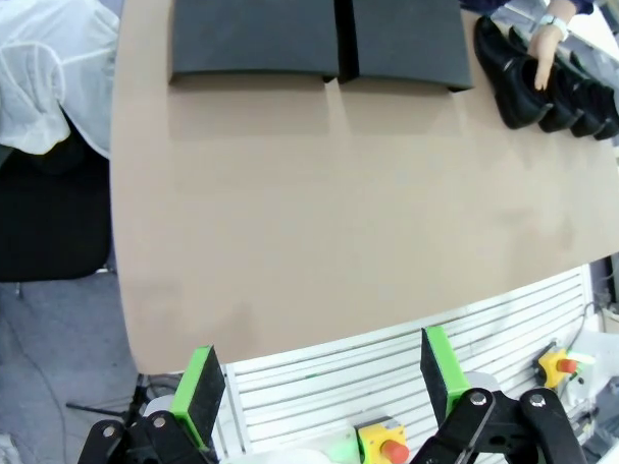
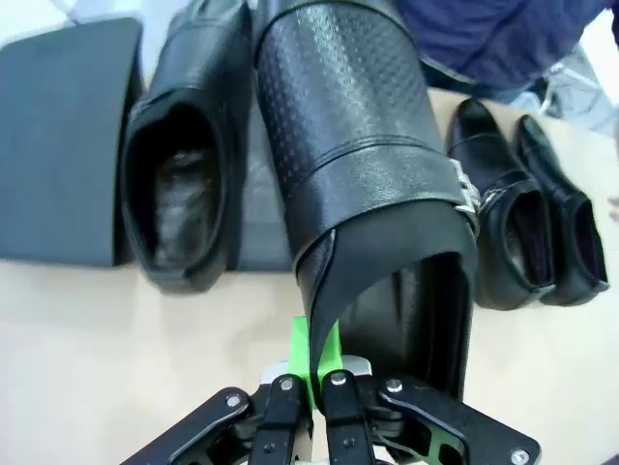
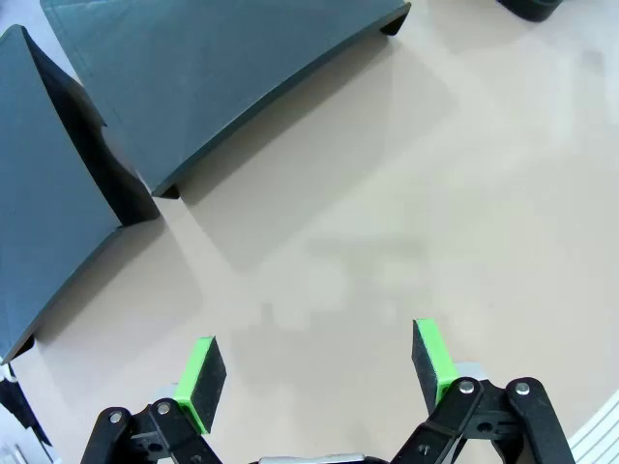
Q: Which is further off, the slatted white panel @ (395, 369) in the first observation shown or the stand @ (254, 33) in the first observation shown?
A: The slatted white panel, by depth.
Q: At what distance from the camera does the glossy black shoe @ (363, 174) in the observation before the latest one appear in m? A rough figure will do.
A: It's 0.10 meters away.
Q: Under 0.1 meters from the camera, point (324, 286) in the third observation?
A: no
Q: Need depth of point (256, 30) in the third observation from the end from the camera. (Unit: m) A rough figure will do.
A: The camera is 0.42 meters from point (256, 30) in the third observation from the end.
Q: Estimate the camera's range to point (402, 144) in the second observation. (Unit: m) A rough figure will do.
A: Estimated at 0.10 meters.
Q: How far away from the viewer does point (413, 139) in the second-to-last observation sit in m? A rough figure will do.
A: Maybe 0.11 meters.
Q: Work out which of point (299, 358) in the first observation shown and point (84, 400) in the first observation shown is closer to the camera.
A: Point (299, 358) in the first observation shown sits closer.
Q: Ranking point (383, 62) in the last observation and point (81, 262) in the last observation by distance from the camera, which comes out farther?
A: Point (383, 62) in the last observation is further.
